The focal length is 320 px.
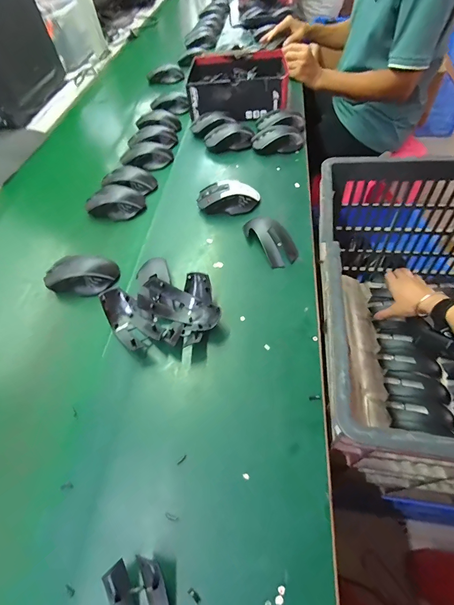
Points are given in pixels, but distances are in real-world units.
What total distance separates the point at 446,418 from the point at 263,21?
1.537 metres

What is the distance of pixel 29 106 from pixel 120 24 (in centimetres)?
85.1

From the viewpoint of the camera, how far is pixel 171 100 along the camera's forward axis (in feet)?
2.837

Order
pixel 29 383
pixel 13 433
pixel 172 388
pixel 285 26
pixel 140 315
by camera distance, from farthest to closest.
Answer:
pixel 285 26 > pixel 29 383 > pixel 13 433 > pixel 140 315 > pixel 172 388

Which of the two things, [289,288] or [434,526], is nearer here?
[289,288]

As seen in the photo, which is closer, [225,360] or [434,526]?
[225,360]

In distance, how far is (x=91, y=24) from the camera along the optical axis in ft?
3.686

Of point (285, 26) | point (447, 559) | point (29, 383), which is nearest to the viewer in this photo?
point (29, 383)

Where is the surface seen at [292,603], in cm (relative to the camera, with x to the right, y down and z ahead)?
(5.8, 26.7, 28.0)

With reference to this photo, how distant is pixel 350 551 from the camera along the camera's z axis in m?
0.756

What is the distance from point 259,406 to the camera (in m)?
0.394

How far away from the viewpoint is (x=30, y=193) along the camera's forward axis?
0.805 metres

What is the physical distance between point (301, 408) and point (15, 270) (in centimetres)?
70.2

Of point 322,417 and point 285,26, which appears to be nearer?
point 322,417

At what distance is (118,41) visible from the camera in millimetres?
1291

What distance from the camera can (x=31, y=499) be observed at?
21.24 inches

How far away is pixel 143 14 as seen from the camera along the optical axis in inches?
61.45

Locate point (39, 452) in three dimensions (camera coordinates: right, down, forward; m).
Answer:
(-0.359, 0.287, 0.604)

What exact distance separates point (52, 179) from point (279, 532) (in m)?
0.943

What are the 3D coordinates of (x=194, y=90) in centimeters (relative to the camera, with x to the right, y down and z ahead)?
(-8.0, -51.3, 76.5)

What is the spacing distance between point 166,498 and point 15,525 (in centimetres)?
33.3

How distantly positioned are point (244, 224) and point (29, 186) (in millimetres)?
605

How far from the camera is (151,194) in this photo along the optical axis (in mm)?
667
